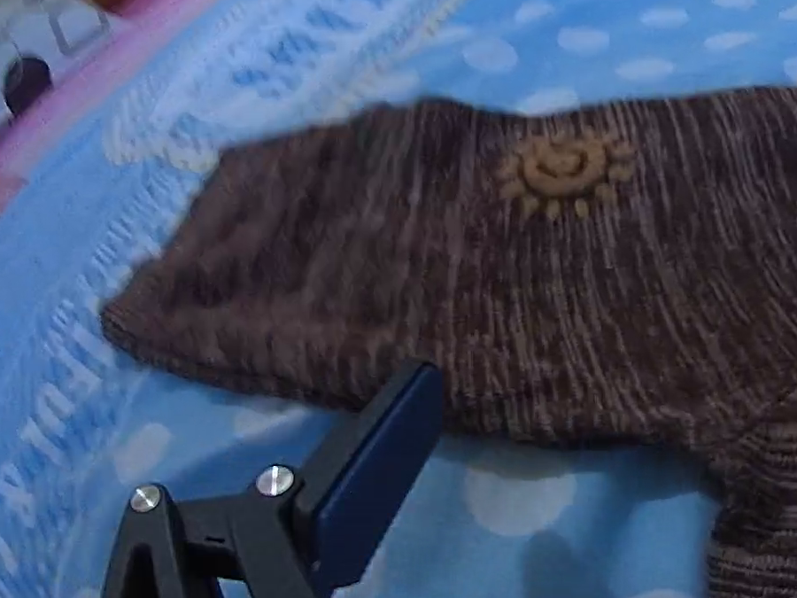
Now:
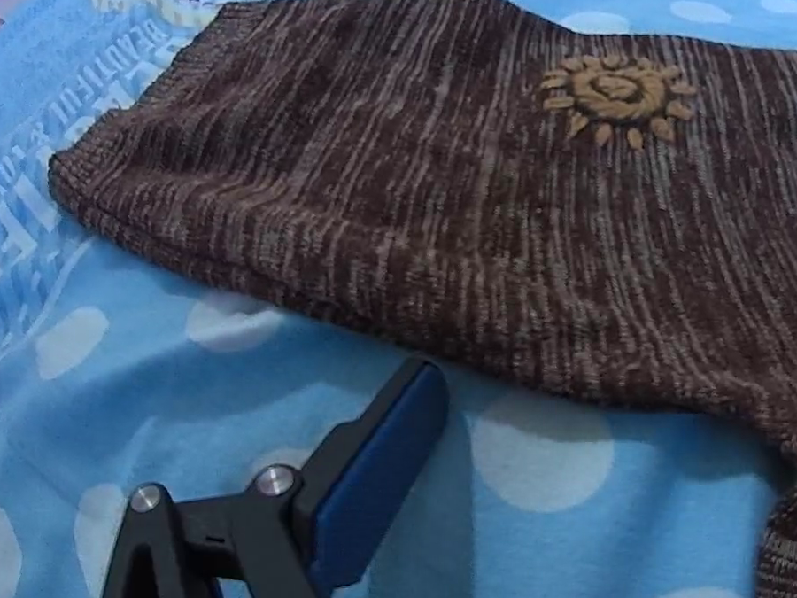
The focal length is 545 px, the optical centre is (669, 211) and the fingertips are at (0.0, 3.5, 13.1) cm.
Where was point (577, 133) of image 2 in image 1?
[531, 214]
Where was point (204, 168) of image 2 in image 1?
[229, 300]
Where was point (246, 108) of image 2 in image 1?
[255, 243]
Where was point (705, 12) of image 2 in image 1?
[649, 67]
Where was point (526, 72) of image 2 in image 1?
[485, 165]
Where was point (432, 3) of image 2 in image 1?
[397, 120]
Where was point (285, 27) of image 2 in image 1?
[278, 164]
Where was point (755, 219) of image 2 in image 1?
[694, 262]
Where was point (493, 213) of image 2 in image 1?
[463, 299]
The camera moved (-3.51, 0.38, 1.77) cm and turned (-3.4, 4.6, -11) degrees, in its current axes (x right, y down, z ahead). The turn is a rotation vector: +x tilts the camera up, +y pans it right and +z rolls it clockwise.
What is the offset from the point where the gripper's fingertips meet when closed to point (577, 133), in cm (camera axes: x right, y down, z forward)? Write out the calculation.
Match in image 1: (531, 214)
Lens distortion: small
Without the rotation = (531, 214) rotated by (3.4, -4.6, 11) degrees = (488, 150)
Disparity in x = 488 - 577 = -89 px
Pixels from centre = 488 - 669 = -181 px
Depth = (focal length * move right - pixels from centre * move ahead) / disparity = (545 * (-3.51) - (-181) * 1.77) / (-89) = (-1912.95 - (-320.37)) / (-89) = -1592.58 / (-89) = 17.9 cm
Right of the camera = (x - centre x) * depth / focal length = (577 - 669) * 17.9 / 545 = -3.0 cm
Down from the camera = (y - centre y) * depth / focal length = (133 - 211) * 17.9 / 545 = -2.6 cm
Offset = (right, down, depth) - fingertips = (-3.0, -2.6, 17.9) - (0.0, 3.5, 13.1) = (-3.0, -6.1, 4.8) cm
Between the fingers? no
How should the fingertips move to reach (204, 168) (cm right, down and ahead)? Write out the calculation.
Match in image 1: (229, 300)
Lens distortion: too large to triangulate
Depth by eye ≈ 11.9 cm
Right of the camera ≈ -14.0 cm
Down from the camera ≈ -1.3 cm
Offset = (right, down, depth) - fingertips = (-14.0, -1.3, 11.9) - (0.0, 3.5, 13.1) = (-14.0, -4.8, -1.2) cm
Between the fingers? no
